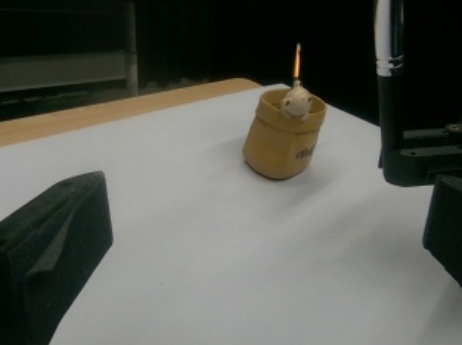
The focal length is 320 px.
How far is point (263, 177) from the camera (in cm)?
35.3
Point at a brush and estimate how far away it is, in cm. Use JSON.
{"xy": [388, 58], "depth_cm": 15.5}
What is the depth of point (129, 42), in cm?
163.3
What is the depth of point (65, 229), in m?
0.067
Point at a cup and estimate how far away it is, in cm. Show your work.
Position in the image: (284, 139)
Opposite edges: (252, 123), (316, 145)
Span in pixels = √((316 − 252)² + (145 − 123)²) = 68 px
Physical span ≈ 7.5 cm
Depth = focal length × physical span / span in pixels = 320 × 7.5 / 68 = 35.3 cm
